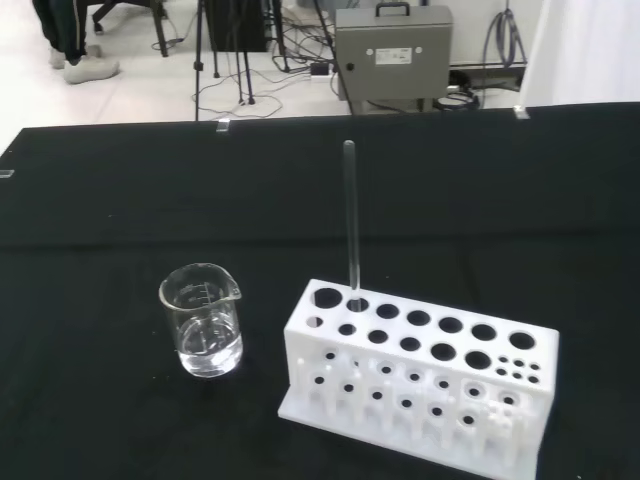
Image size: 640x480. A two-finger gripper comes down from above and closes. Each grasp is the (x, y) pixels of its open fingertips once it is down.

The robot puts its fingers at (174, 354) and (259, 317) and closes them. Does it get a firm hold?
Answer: No

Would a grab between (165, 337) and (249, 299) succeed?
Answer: Yes

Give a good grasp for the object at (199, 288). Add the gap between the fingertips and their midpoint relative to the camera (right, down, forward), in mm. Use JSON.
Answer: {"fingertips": [[155, 318], [247, 295]], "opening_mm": 90, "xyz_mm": [-117, 64, 594]}

